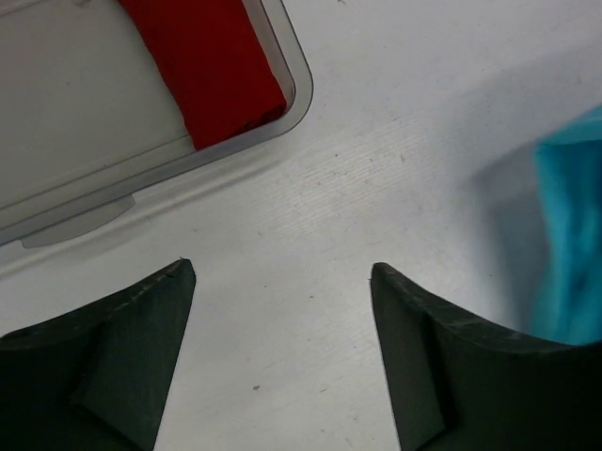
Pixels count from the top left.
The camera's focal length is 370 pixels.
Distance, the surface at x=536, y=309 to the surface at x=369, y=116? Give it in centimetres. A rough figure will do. ~26 centimetres
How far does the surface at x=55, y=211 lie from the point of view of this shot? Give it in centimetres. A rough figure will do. ~29 centimetres
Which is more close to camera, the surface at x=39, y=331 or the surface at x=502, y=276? the surface at x=39, y=331
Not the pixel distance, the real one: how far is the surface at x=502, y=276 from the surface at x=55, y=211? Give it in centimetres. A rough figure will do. ~42 centimetres
